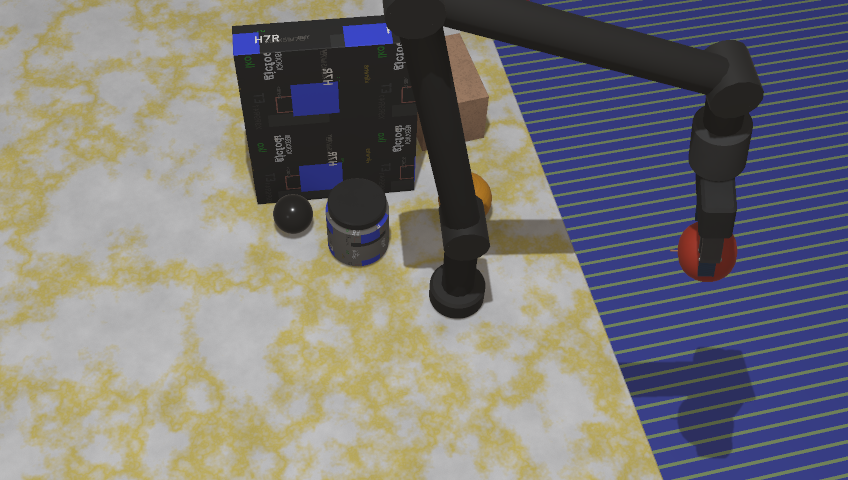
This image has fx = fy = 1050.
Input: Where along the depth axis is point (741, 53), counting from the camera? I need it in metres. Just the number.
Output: 1.14
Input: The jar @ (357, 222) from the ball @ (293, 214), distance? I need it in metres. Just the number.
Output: 0.12
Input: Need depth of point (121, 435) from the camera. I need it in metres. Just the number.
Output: 1.32
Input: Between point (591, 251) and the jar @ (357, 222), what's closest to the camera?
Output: jar @ (357, 222)
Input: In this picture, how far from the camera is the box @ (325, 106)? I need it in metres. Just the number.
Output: 1.38
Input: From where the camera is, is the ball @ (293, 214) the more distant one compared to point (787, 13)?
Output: no
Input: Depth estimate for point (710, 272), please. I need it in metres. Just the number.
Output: 1.37
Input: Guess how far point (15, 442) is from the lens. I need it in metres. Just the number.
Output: 1.31
